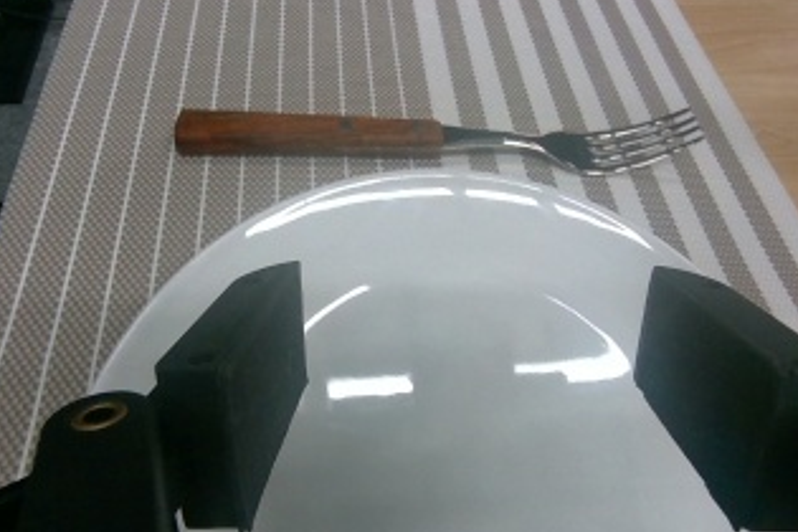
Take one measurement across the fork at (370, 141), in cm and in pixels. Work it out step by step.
Real size: about 21.8 cm
Endpoints: (176, 141), (697, 141)
Size in pixels = 697 - 176 = 521 px
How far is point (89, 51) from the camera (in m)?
0.227
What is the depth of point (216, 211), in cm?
19.3
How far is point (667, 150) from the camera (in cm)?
23.9
